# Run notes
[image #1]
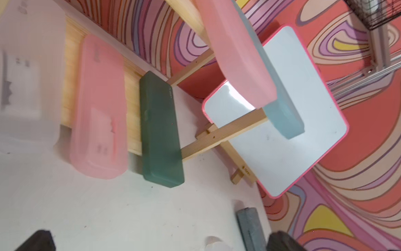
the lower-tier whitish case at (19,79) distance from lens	20.7 centimeters
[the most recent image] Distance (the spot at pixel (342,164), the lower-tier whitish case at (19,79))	80.5 centimeters
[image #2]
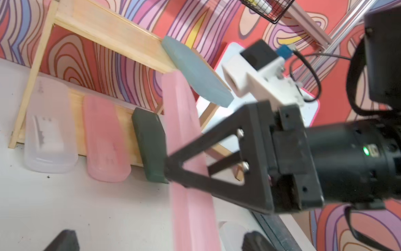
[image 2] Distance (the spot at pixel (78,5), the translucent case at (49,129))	19.0 centimeters
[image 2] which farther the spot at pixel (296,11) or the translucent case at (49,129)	The spot at pixel (296,11)
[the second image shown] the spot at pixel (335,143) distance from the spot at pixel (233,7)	58.8 centimeters
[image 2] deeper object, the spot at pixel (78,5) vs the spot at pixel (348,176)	The spot at pixel (78,5)
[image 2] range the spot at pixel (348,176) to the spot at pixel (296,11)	66.7 centimeters
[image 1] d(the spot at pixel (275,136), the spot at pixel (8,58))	57.6 centimeters
